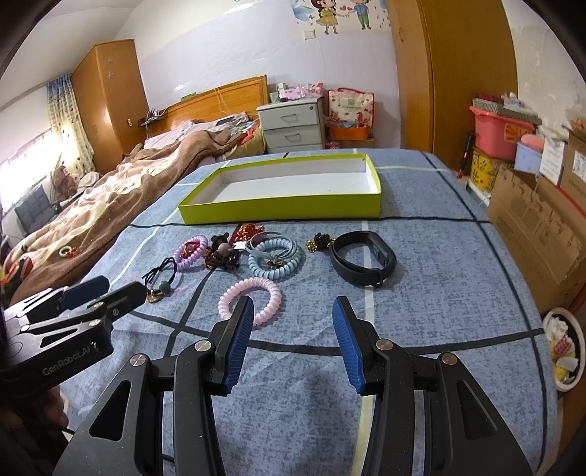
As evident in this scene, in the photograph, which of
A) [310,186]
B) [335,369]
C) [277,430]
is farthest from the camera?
[310,186]

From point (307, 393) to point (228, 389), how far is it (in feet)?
0.255

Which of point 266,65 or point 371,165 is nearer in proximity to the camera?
point 371,165

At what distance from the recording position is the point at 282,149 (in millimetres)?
1430

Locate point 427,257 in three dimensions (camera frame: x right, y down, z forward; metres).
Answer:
(0.133, 0.011, 0.191)

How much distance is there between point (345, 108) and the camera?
55.04 inches

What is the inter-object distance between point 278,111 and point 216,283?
4.460 feet

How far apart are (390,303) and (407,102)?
1536mm

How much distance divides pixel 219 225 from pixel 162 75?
2.493 m

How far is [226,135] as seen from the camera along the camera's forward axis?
51.63 inches

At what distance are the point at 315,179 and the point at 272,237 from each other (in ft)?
0.532

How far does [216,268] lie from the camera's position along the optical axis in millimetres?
226

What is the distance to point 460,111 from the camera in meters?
0.687

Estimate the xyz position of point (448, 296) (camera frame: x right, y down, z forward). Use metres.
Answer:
(0.132, 0.042, 0.153)

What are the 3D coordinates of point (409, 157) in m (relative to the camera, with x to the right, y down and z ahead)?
(0.241, -0.181, 0.390)

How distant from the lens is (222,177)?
41.1 cm

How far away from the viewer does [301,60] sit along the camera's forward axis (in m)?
1.338

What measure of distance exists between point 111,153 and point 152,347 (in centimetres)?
257.4

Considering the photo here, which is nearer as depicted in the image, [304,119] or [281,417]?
[281,417]

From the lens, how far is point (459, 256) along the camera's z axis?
181 millimetres

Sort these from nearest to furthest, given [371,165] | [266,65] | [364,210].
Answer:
[364,210]
[371,165]
[266,65]

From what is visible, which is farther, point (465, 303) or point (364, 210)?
point (364, 210)

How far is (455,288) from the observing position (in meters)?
0.157
